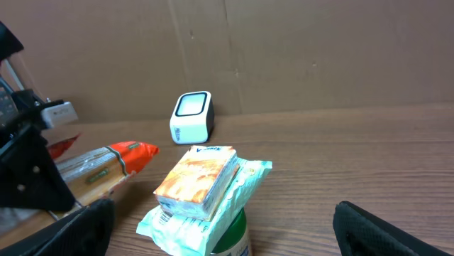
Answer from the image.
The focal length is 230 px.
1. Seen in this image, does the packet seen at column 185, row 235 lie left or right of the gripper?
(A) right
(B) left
B
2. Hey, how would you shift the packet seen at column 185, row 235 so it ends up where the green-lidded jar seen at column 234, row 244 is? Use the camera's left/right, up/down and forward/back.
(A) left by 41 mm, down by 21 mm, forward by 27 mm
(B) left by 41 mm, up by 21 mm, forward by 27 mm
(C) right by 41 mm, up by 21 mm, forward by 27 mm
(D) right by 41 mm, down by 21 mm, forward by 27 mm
D
